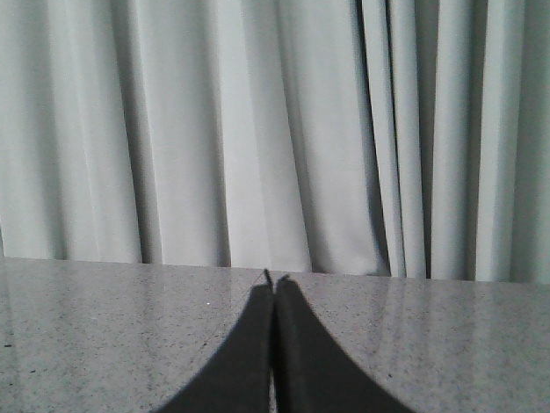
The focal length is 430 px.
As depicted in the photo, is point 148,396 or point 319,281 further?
point 319,281

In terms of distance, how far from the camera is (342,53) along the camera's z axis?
0.60 meters

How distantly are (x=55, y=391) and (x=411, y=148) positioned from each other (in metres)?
0.50

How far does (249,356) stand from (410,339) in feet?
1.32

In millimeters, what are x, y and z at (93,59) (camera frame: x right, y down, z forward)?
(-283, -229, 673)

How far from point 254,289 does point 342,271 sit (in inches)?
23.65

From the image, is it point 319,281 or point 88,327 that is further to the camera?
point 319,281

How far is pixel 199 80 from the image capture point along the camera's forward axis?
680 mm

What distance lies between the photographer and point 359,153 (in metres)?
0.63

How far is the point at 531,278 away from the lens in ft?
2.05

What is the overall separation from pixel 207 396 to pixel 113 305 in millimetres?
533

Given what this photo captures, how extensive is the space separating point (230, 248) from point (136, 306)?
19.3cm

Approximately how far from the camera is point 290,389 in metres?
0.07

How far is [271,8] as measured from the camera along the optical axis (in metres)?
0.63

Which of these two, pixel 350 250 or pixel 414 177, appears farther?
pixel 350 250

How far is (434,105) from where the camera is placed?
0.60m

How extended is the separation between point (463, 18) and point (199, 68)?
383 mm

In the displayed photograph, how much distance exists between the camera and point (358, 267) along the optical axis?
684 mm

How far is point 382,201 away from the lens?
62.5 cm

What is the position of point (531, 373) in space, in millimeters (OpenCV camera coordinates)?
(217, 142, 370)

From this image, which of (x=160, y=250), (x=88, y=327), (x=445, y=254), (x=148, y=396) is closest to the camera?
(x=148, y=396)

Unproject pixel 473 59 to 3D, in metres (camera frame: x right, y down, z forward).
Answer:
(0.265, -0.197, 0.574)

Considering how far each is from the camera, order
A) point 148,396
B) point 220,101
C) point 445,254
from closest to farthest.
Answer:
1. point 148,396
2. point 445,254
3. point 220,101
